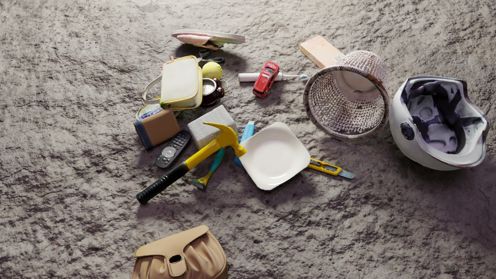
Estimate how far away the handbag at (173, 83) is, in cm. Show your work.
Edge pixels: (142, 94), (202, 94)
Real size across the line of sight: about 17.9 cm
Size in pixels = 202 - 142 = 60 px
Focal length: about 360 px
Depth = focal length * real size / size in pixels = 360 * 17.9 / 60 = 107.4 cm
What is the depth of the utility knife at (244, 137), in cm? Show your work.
Edge pixels: (251, 120), (237, 165)
Real size across the line of sight: about 13.1 cm
Size in pixels = sqrt((251 - 237)^2 + (165 - 120)^2) = 47 px
Depth = focal length * real size / size in pixels = 360 * 13.1 / 47 = 100.3 cm
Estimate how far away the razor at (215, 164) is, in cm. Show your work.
Edge pixels: (224, 148), (193, 184)
Real size across the line of sight: about 12.9 cm
Size in pixels = sqrt((224 - 193)^2 + (184 - 148)^2) = 48 px
Depth = focal length * real size / size in pixels = 360 * 12.9 / 48 = 96.8 cm
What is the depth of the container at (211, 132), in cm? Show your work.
Edge pixels: (192, 137), (232, 118)
Real size across the line of sight: about 12.4 cm
Size in pixels = sqrt((232 - 192)^2 + (137 - 118)^2) = 44 px
Depth = focal length * real size / size in pixels = 360 * 12.4 / 44 = 101.5 cm
